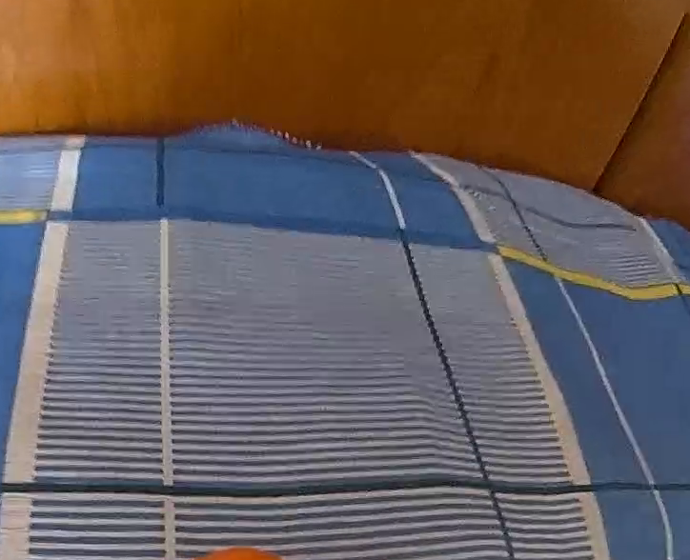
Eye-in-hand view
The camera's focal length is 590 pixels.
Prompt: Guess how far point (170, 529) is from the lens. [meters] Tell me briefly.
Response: In camera coordinates, point (170, 529) has a depth of 0.125 m.

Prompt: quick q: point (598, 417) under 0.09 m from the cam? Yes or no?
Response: no

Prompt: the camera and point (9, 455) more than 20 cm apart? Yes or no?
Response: no

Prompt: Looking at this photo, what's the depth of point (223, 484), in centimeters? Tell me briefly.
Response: The camera is separated from point (223, 484) by 13.8 cm.

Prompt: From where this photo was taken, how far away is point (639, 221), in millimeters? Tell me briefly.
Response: Relative to the camera, point (639, 221) sits at a depth of 353 mm.

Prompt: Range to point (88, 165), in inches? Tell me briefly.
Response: The camera is separated from point (88, 165) by 8.6 in.

